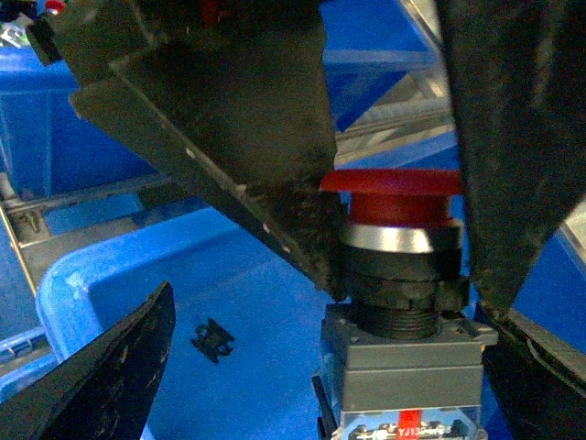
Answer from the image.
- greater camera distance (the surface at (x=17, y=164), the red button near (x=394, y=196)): the surface at (x=17, y=164)
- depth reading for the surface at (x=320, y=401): 8 cm
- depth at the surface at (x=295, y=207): 8 cm
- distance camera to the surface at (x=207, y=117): 7 cm
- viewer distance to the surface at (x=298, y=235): 8 cm
